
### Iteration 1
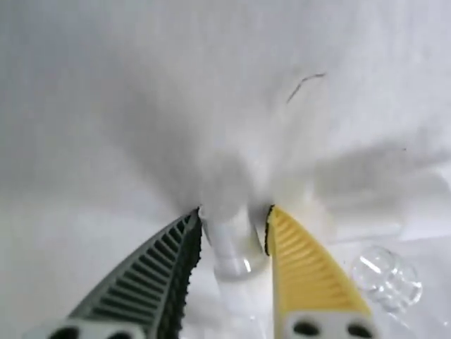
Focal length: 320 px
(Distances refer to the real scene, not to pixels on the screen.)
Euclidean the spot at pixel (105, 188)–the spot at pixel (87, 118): 2.8 centimeters.
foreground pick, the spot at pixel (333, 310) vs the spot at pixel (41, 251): The spot at pixel (333, 310).
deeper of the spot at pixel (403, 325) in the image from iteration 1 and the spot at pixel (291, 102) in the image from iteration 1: The spot at pixel (403, 325) in the image from iteration 1.

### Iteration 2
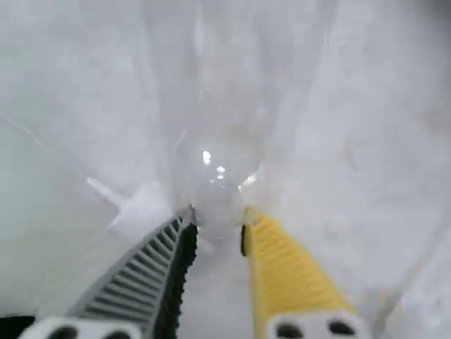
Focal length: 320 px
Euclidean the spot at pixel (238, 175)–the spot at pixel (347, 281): 6.9 centimeters.
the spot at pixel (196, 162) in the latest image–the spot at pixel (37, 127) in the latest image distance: 7.1 centimeters.

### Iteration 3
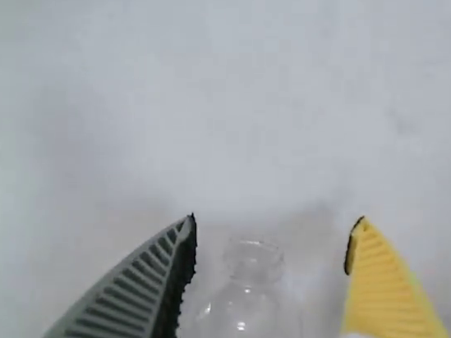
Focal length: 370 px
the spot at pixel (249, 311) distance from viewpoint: 15.1 centimeters.
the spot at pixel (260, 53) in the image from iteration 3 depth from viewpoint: 13.8 centimeters.
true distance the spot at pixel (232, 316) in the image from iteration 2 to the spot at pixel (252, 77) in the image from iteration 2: 11.4 centimeters.
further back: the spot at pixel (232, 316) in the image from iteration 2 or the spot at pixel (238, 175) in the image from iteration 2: The spot at pixel (232, 316) in the image from iteration 2.
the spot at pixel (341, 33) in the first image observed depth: 10.8 centimeters.
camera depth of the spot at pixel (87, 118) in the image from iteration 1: 11.4 centimeters.
